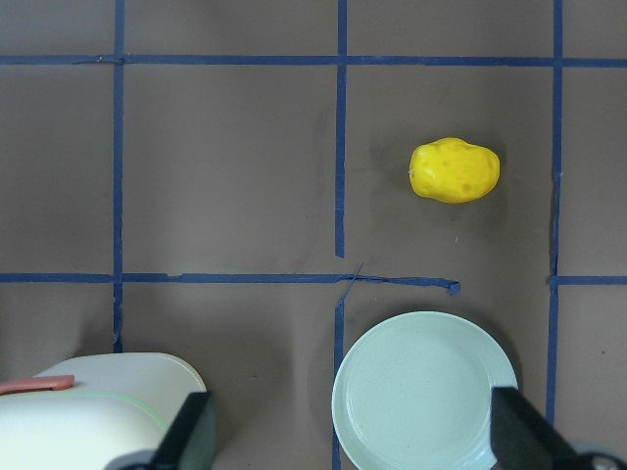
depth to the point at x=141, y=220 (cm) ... 49
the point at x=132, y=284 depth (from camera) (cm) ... 50
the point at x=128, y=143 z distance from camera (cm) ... 49
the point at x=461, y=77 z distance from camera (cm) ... 49
